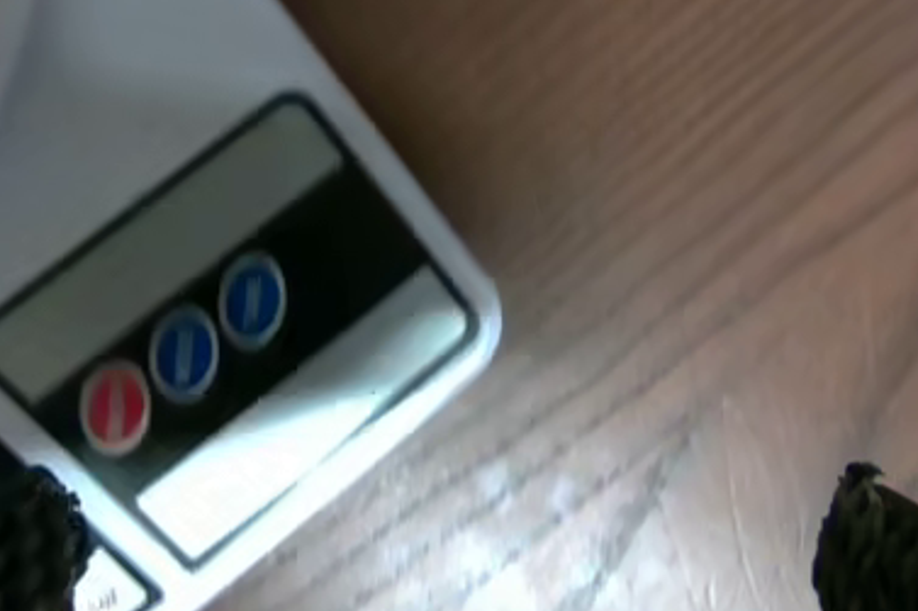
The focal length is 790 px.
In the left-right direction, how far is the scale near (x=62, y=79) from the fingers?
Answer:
The sideways correction needed to align the end effector with the scale near (x=62, y=79) is 6.1 centimeters left.
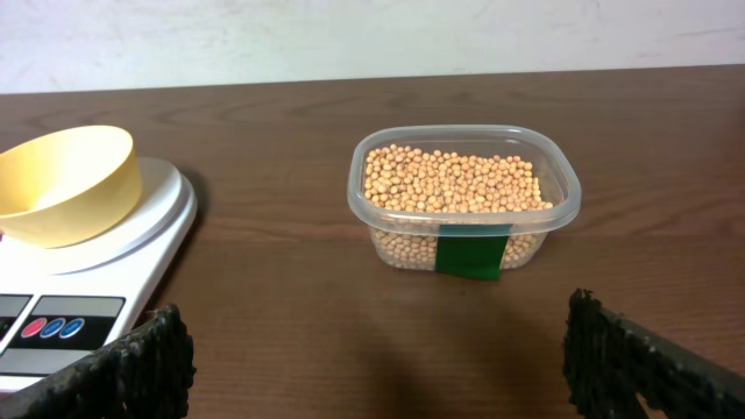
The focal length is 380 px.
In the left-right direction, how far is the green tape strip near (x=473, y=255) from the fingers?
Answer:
The sideways correction needed to align the end effector with the green tape strip near (x=473, y=255) is 7.3 centimeters right.
